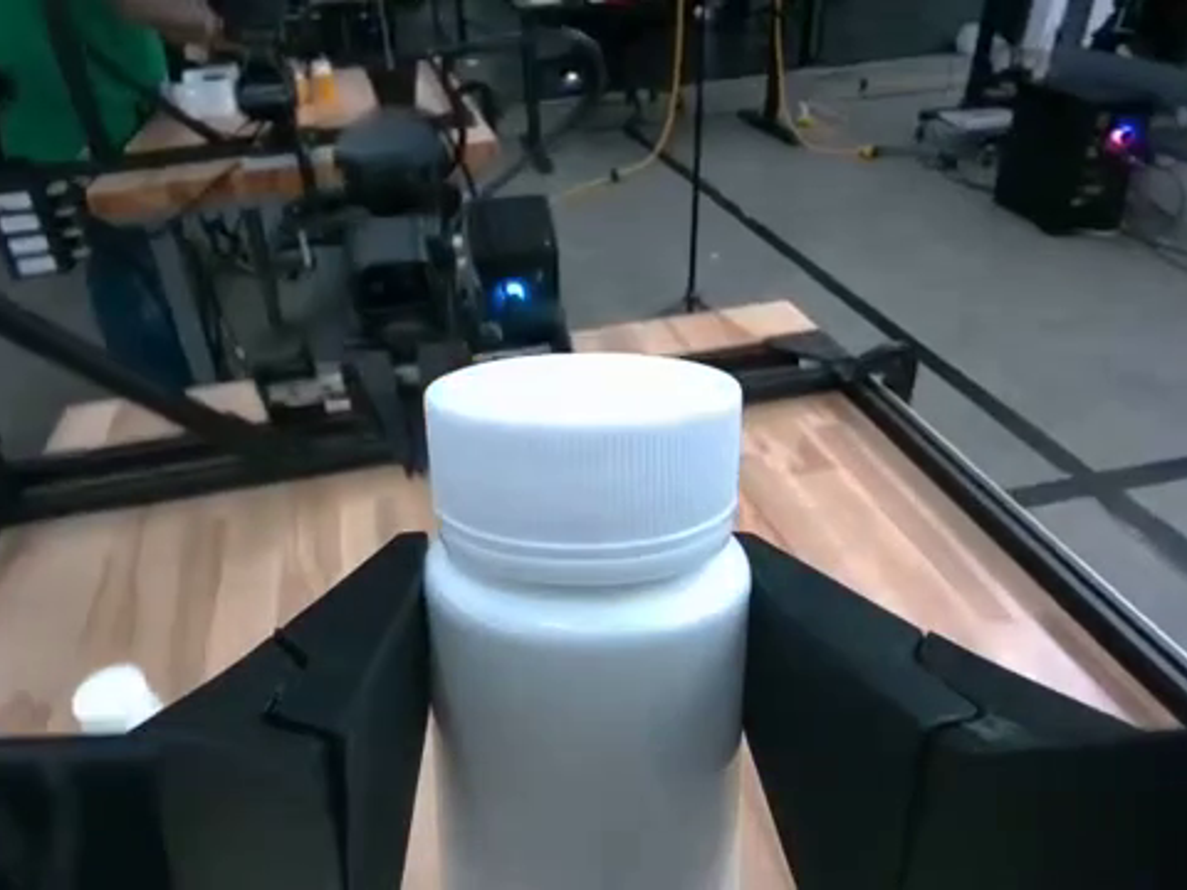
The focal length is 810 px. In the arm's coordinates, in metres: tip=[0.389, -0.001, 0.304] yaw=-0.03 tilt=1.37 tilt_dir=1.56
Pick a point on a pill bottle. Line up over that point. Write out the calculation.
Pill bottle: pixel (584, 582)
Spot straight below the gripper: (595, 575)
Gap right in the picture ~ -0.001 m
Gap up in the picture ~ -0.023 m
Picture right, in the arm's axes = (cos(yaw), sin(yaw)) = (cos(-0.03), sin(-0.03)) = (1.000, -0.030)
Picture up, in the arm's axes = (-sin(yaw), cos(yaw)) = (0.030, 1.000)
Move = gap right * picture right + gap up * picture up = -0.001 * (1.000, -0.030) + (-0.023) * (0.030, 1.000) = (-0.002, -0.023) m
Target = tip + move = (0.389, -0.001) + (-0.002, -0.023) = (0.387, -0.024) m
Length of the move = sqrt((-0.002)**2 + (-0.023)**2) = 0.023 m
Already lined up (within 0.02 m)? 0.023 >= 0.02, so no
